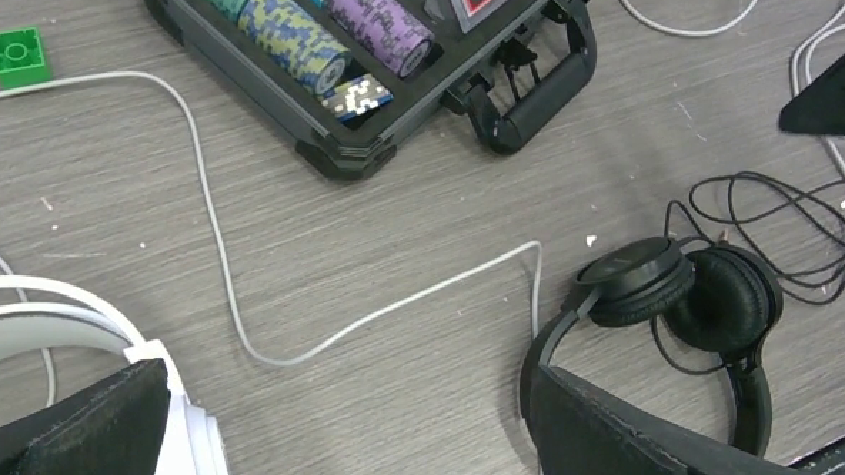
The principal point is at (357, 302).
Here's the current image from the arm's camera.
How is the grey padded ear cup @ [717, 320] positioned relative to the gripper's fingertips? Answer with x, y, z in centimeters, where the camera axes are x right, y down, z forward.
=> (22.9, -0.6, 23.7)
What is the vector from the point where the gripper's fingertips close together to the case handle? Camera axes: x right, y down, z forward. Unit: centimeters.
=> (10.6, -13.7, 27.9)
